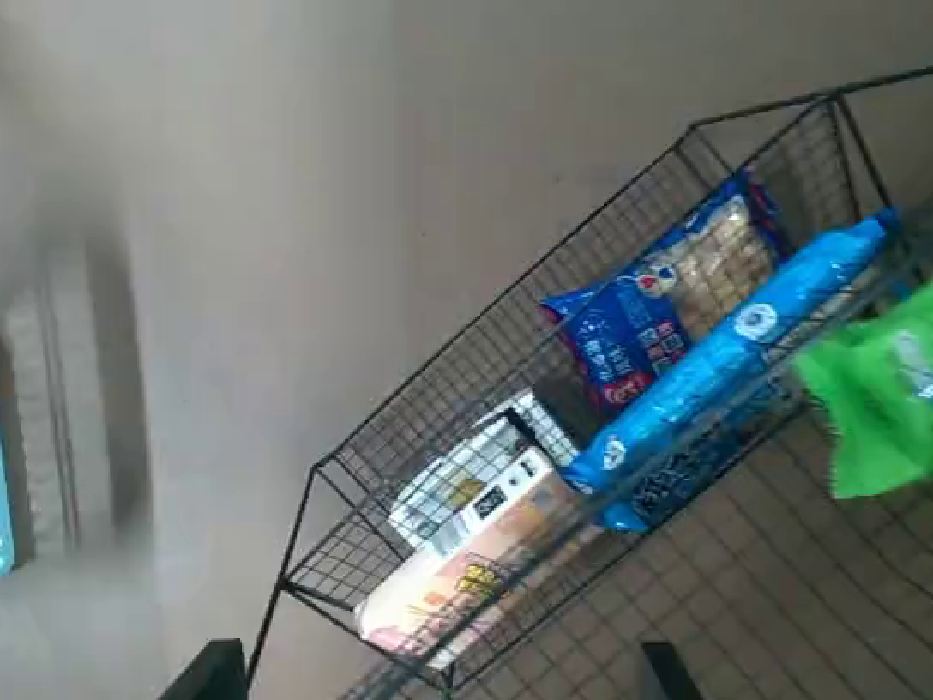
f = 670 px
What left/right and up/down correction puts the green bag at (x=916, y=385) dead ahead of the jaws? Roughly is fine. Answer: Right: 13 cm / up: 6 cm.
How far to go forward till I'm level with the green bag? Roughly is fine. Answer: 4 cm.
